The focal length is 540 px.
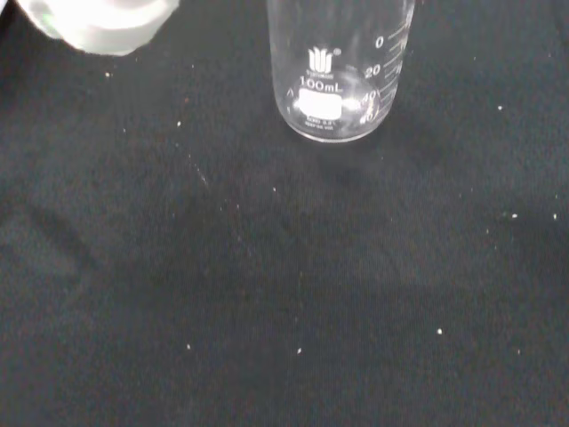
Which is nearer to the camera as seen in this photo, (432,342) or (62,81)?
(432,342)

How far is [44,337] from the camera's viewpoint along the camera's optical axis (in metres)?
0.18

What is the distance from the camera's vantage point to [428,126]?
0.22 m

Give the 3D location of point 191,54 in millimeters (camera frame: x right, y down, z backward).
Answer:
(-43, -72, -246)

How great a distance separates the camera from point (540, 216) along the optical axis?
20.0cm

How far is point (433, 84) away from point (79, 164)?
150mm

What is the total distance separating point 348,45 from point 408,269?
7.8 cm

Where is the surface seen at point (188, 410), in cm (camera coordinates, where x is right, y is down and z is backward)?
(-3.0, 6.0, -16.7)

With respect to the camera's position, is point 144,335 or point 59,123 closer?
point 144,335

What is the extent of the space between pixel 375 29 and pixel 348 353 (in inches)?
4.10

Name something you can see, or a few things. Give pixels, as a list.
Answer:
- beaker (338,81)

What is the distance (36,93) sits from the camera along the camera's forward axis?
0.769 ft

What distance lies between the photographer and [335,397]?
168mm

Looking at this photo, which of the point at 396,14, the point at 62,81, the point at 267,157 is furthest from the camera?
the point at 62,81

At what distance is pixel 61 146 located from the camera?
21.9cm

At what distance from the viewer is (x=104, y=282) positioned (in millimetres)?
189

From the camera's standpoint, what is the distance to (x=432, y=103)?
0.23 m

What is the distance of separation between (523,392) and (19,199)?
0.615 ft
